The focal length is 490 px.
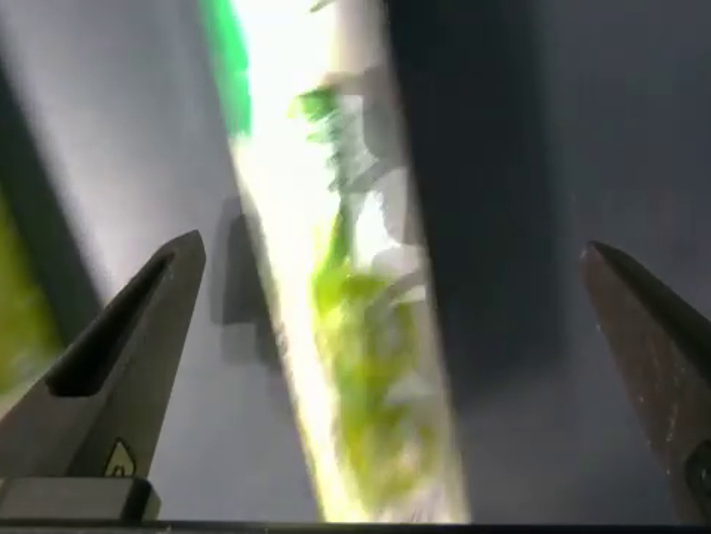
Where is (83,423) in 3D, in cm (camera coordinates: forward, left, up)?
(6.9, 3.9, -2.2)

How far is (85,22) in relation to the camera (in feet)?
0.41

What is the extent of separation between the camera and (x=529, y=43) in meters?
0.16

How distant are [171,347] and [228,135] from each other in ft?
0.22

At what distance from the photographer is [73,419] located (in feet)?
0.23

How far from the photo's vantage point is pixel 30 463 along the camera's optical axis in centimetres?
6.4

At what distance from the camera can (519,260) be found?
0.18m

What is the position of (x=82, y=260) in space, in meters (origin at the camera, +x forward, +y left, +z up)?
(0.143, 0.081, 0.002)

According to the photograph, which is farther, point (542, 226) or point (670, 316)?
point (542, 226)

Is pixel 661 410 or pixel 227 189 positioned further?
pixel 227 189

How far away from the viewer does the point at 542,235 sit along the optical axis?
0.17 meters

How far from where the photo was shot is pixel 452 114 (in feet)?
0.53

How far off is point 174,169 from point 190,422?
8.6 centimetres

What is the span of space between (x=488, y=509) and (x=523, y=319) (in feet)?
0.27

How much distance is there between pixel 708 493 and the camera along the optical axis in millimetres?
75

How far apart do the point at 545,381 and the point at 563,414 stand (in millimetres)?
17

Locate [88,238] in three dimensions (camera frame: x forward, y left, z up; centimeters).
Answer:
(14.2, 7.8, 0.8)

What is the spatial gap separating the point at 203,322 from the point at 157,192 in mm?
44

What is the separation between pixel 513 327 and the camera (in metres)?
0.18

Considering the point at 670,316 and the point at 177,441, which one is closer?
the point at 670,316

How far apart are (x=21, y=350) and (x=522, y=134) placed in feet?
0.54
